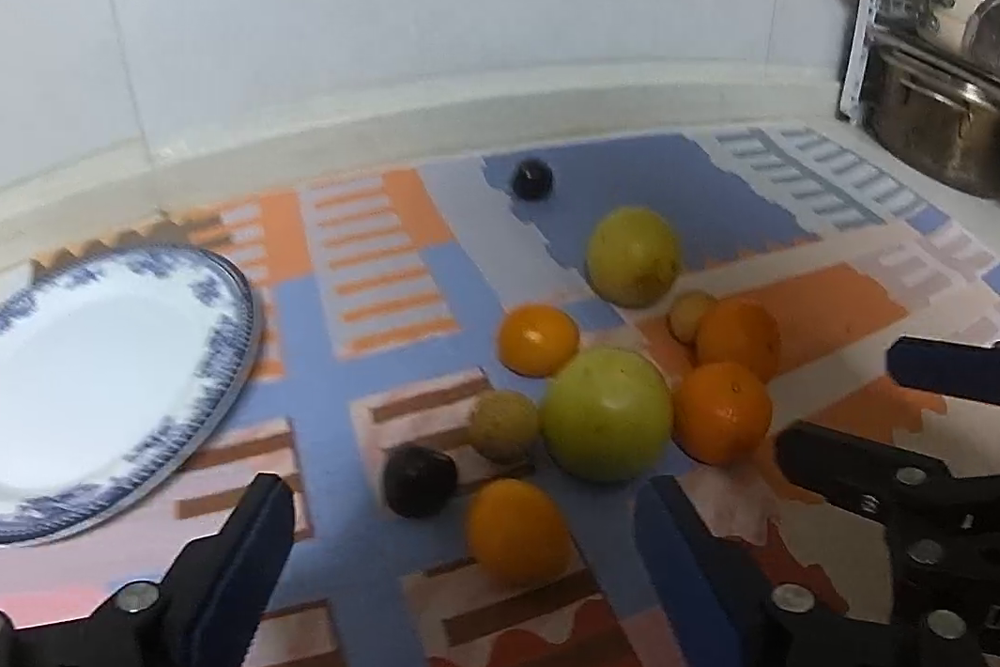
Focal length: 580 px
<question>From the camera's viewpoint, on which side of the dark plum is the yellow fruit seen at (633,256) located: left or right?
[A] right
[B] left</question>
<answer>[A] right</answer>
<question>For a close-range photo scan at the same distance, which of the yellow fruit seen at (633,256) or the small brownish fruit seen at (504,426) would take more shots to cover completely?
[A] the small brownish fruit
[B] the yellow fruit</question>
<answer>[B] the yellow fruit</answer>
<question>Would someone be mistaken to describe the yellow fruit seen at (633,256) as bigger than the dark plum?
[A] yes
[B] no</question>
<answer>[B] no</answer>
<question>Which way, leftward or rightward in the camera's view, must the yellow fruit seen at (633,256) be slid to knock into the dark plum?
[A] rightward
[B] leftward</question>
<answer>[B] leftward</answer>
